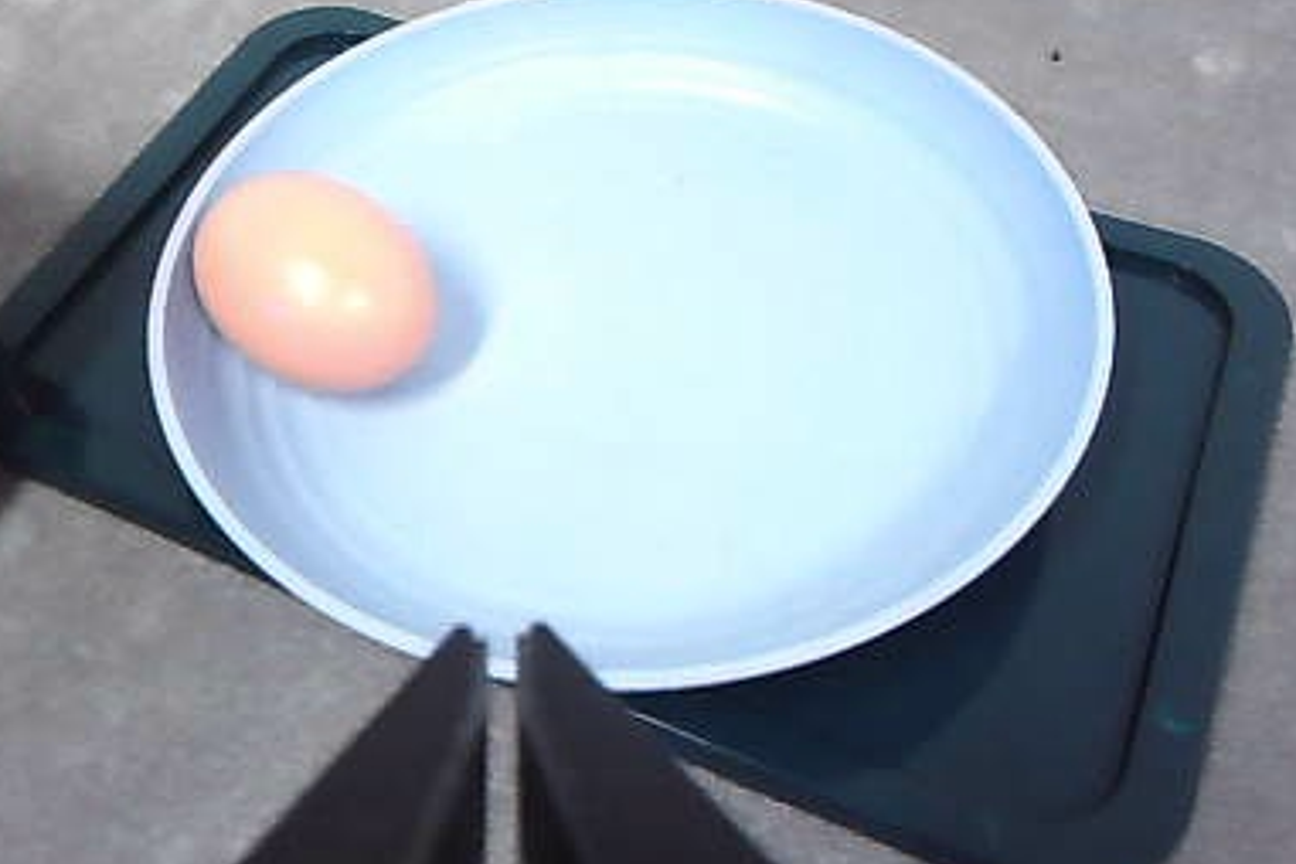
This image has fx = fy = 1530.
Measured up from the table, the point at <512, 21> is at 29 millimetres.
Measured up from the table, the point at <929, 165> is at 23 millimetres.
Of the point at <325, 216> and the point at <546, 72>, the point at <546, 72> is lower.
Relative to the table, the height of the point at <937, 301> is 15 millimetres.
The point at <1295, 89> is 0 millimetres above the table.
